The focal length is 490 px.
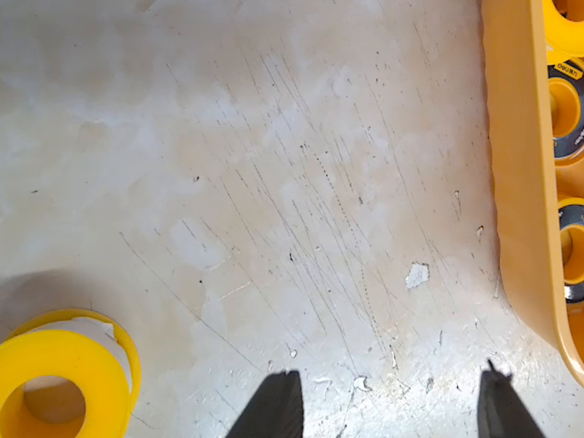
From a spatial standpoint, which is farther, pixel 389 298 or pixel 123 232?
pixel 389 298

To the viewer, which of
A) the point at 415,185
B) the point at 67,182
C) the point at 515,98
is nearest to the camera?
the point at 515,98

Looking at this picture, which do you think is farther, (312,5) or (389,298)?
(389,298)

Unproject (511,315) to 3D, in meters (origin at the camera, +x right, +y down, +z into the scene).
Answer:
(0.117, 0.047, 0.253)

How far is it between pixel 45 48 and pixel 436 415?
0.236 m

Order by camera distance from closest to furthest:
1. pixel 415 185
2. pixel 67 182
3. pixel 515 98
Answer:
pixel 515 98 < pixel 67 182 < pixel 415 185

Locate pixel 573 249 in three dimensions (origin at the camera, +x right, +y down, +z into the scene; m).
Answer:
(0.149, 0.016, 0.240)

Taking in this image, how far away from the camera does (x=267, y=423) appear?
0.285 ft

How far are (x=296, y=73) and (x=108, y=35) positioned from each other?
0.079 m

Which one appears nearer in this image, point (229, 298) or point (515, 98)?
point (515, 98)

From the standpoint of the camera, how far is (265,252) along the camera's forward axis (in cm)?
23.0

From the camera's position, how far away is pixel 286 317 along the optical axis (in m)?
0.235

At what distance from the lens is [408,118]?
0.232 m

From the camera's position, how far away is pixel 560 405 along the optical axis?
262 mm

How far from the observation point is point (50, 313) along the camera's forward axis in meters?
0.222

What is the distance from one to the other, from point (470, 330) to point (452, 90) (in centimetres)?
11.6

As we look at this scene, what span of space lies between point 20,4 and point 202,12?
0.225 feet

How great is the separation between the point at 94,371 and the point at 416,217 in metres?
0.145

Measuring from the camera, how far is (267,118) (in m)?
0.222

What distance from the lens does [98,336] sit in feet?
0.682

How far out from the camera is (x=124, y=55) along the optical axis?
21.2 cm

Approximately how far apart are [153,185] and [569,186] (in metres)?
0.211

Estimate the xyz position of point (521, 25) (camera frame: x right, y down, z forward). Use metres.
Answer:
(0.094, -0.073, 0.177)
